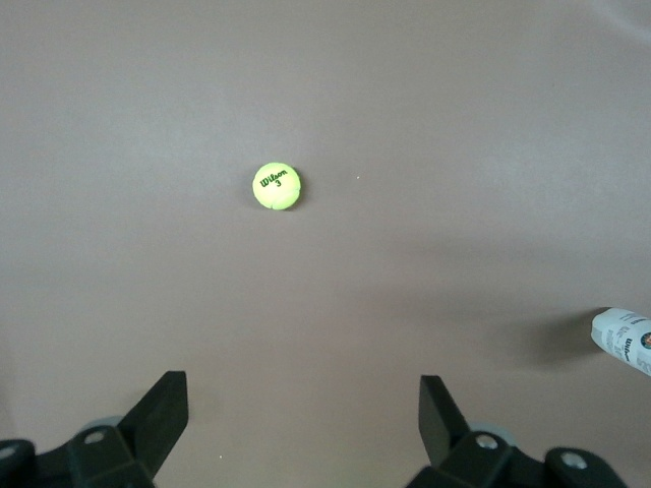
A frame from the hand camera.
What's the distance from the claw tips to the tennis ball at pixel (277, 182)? The tennis ball at pixel (277, 182) sits 42.2 cm from the gripper's fingertips.
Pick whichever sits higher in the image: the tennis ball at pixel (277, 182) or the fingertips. In the image, the tennis ball at pixel (277, 182) appears higher than the fingertips.
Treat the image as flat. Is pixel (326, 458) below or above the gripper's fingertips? In the image, pixel (326, 458) is below the gripper's fingertips.
